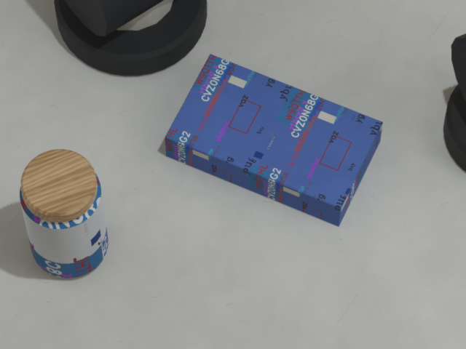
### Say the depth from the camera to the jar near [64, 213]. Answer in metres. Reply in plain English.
About 1.54 meters from the camera.

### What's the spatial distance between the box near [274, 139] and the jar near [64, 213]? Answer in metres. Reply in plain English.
~0.22 meters

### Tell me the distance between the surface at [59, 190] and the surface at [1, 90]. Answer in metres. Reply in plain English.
Looks like 0.22 meters.

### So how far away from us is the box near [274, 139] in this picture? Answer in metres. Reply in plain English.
About 1.67 meters from the camera.

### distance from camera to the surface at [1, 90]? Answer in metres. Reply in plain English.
That's 1.73 meters.

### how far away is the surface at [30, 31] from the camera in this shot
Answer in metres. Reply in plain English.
It's 1.76 meters away.

